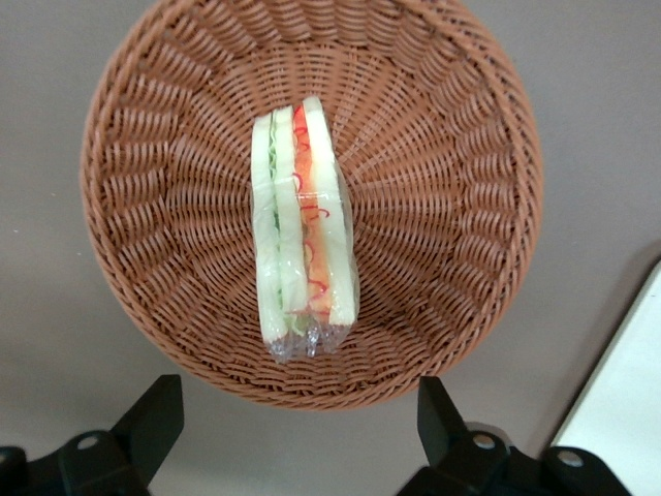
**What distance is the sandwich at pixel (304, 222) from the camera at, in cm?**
21.5 cm

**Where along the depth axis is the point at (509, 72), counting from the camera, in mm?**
223 mm

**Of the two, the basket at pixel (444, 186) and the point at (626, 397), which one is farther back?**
the point at (626, 397)

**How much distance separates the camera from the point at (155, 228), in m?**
0.297 m

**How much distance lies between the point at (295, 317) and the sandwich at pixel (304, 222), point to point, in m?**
0.051 m

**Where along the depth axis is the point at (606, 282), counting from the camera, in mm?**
314 mm

